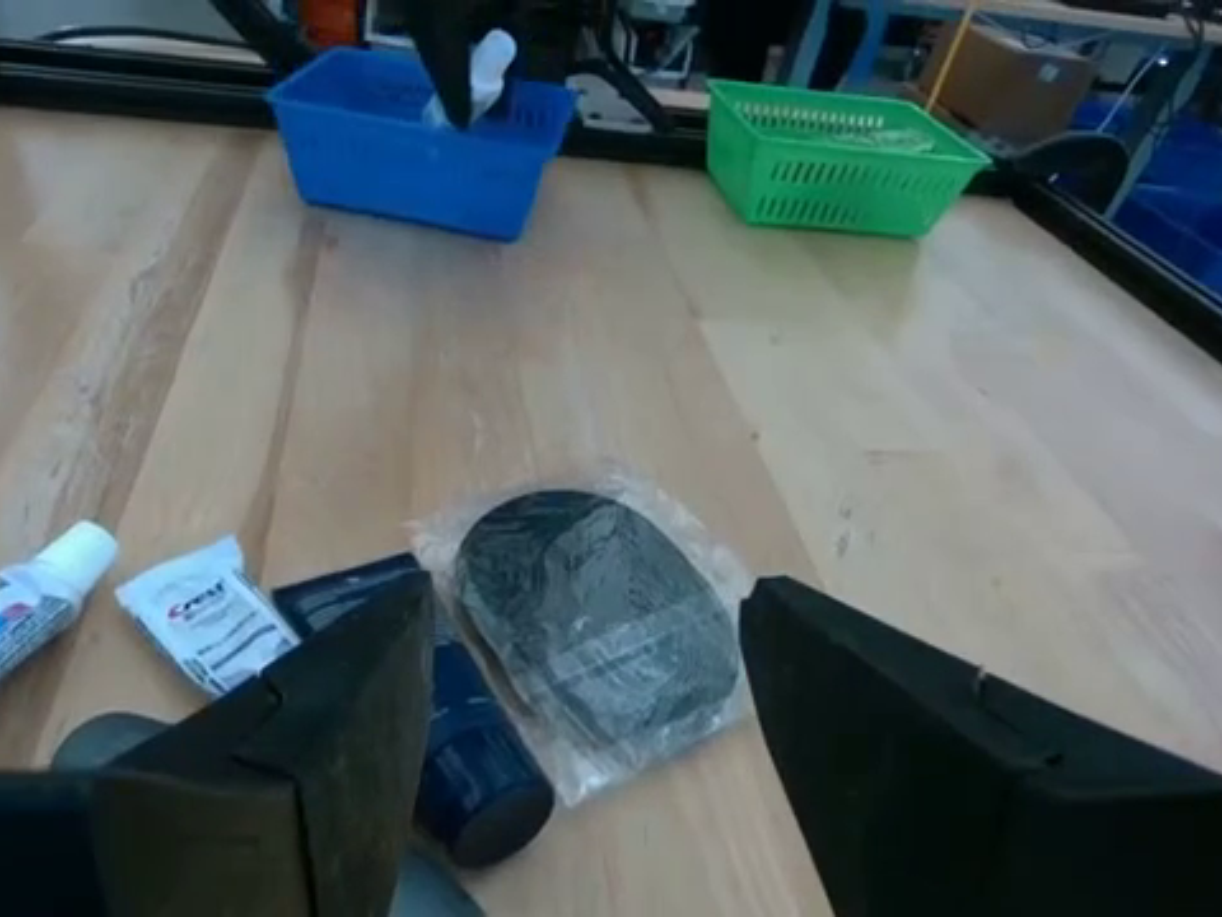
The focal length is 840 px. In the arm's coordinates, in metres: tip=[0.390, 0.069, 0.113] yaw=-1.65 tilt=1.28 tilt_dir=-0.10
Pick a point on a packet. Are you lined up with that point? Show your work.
Packet: at (594, 607)
Where the gripper would land if lowered straight down: below the image
Error right in the image ≈ 0.024 m
Error up in the image ≈ 0.100 m
Image right, in the arm's axes = (cos(yaw), sin(yaw)) = (cos(-1.65), sin(-1.65)) = (-0.079, -0.997)
Image up, in the arm's axes = (-sin(yaw), cos(yaw)) = (0.997, -0.079)
Move = error right * image right + error up * image up = 0.024 * (-0.079, -0.997) + 0.100 * (0.997, -0.079) = (0.098, -0.032) m
Target = tip + move = (0.390, 0.069) + (0.098, -0.032) = (0.488, 0.037) m
Length of the move = sqrt(0.098^2 + (-0.032)^2) = 0.103 m
Lined up (within 0.02 m)? 0.103 >= 0.02, so no
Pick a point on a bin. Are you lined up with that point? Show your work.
Bin: at (421, 149)
Where the gripper would land if lowered straight down: below the image
Error right in the image ≈ -0.051 m
Error up in the image ≈ 0.353 m
Image right, in the arm's axes = (cos(yaw), sin(yaw)) = (cos(-1.65), sin(-1.65)) = (-0.079, -0.997)
Image up, in the arm's axes = (-sin(yaw), cos(yaw)) = (0.997, -0.079)
Move = error right * image right + error up * image up = -0.051 * (-0.079, -0.997) + 0.353 * (0.997, -0.079) = (0.356, 0.023) m
Target = tip + move = (0.390, 0.069) + (0.356, 0.023) = (0.746, 0.092) m
Length of the move = sqrt(0.356^2 + 0.023^2) = 0.357 m
Lined up (within 0.02 m)? 0.357 >= 0.02, so no
